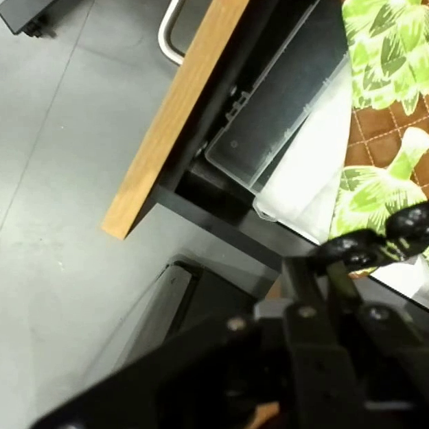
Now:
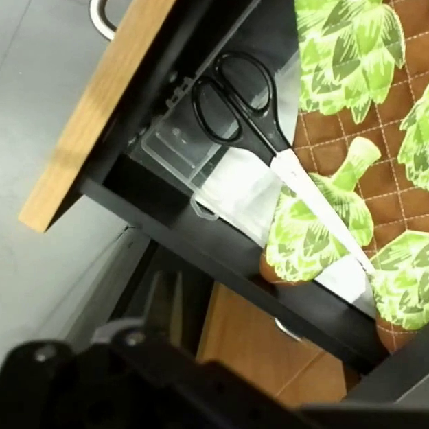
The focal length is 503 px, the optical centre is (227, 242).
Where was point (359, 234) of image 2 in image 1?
hidden
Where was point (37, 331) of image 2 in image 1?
[84, 376]
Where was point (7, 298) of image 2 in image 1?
[53, 344]
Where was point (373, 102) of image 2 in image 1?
[421, 94]
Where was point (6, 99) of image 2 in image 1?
[48, 152]
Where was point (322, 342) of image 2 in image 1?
hidden
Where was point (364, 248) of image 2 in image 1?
hidden
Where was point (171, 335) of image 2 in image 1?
on the gripper
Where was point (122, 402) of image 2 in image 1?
on the gripper
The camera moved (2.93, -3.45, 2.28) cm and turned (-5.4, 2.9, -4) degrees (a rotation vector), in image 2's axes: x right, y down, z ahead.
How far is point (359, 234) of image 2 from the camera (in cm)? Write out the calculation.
In image 1: hidden, so can't triangulate
Depth ≈ 32.9 cm
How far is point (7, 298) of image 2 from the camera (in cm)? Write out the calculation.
In image 1: (53, 344)
Lens distortion: small
With the camera's turn undone = (53, 344) rotated by (5.4, -2.9, 4) degrees = (21, 284)
Parallax in x = 21 − 7 = 14 px
Pixels from centre = 21 − 227 = -206 px
Depth = (focal length × move right − pixels from centre × move ahead) ÷ parallax = (503 × 2.93 − (-206) × 2.28) ÷ 14 = (1473.79 − (-469.68)) ÷ 14 = 1943.47 ÷ 14 = 138.8 cm
